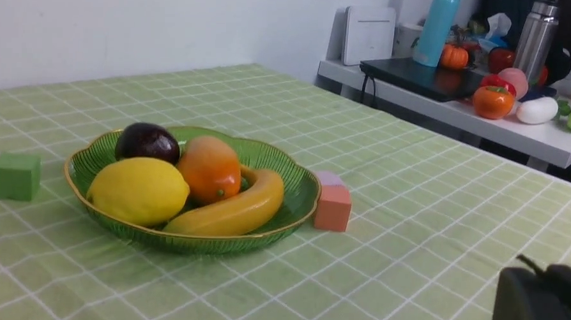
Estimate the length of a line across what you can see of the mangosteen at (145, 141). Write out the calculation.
Real size ~ 6.0 cm
Edges: (117, 139), (179, 145)
Size in the image = sqrt((179 - 117)**2 + (145 - 139)**2) = 62 px
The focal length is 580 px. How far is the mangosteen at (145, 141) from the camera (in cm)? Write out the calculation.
Depth = focal length * real size / size in the image = 580 * 6.0 / 62 = 56.1 cm
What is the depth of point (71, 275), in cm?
46.9
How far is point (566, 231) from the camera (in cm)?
74.4
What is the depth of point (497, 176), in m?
0.885
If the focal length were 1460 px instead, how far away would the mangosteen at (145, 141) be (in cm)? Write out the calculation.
Depth = focal length * real size / size in the image = 1460 * 6.0 / 62 = 141.3 cm
